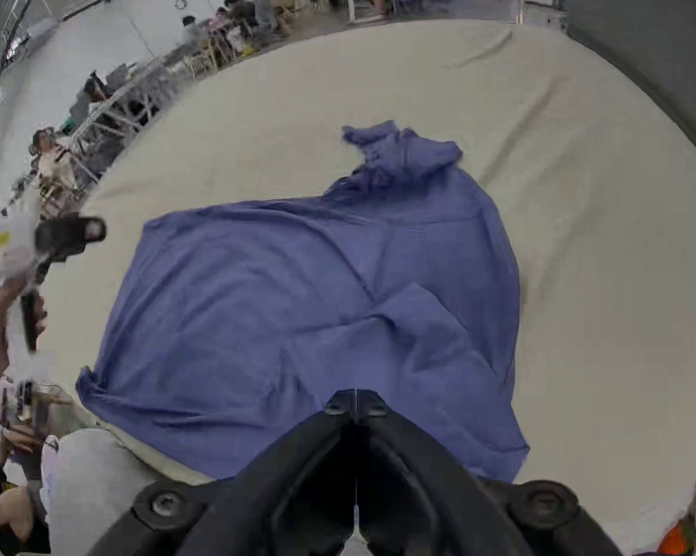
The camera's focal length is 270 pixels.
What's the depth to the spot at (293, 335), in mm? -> 256 millimeters
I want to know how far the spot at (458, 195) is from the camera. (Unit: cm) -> 27.9 centimeters
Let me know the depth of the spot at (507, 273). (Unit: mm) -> 230 millimeters
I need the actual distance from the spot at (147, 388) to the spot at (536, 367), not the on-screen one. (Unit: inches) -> 16.4 inches
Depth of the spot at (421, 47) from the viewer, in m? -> 0.550 meters
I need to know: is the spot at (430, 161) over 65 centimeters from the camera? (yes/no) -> no
